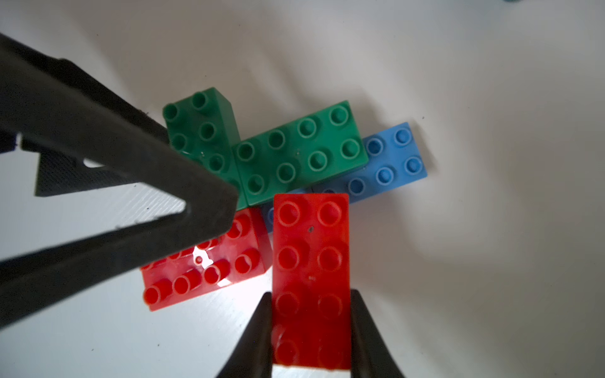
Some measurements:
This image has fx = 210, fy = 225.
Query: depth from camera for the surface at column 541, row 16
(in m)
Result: 0.141
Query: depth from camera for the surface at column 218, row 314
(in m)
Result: 0.143
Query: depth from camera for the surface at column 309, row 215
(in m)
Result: 0.084
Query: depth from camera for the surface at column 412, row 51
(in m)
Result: 0.144
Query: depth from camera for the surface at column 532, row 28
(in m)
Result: 0.141
